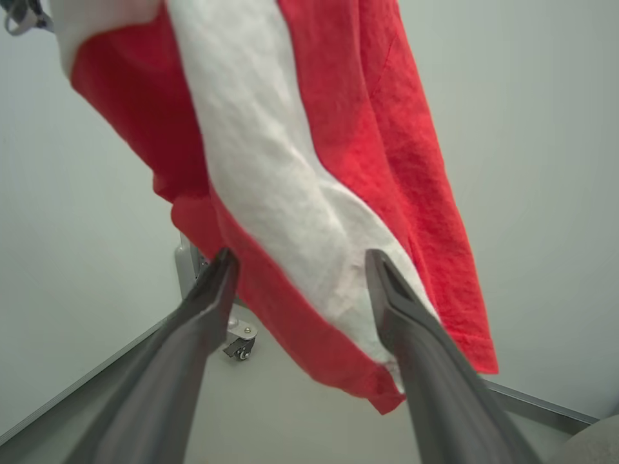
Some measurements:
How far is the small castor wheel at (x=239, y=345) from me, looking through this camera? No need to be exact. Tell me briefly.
About 0.73 meters from the camera.
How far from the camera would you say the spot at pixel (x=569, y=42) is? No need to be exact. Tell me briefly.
0.43 meters.
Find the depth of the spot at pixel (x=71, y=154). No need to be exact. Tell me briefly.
Close to 0.47 meters.
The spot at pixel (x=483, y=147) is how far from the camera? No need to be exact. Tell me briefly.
0.52 meters or so.
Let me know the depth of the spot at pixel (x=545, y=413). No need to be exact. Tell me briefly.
About 0.64 meters.
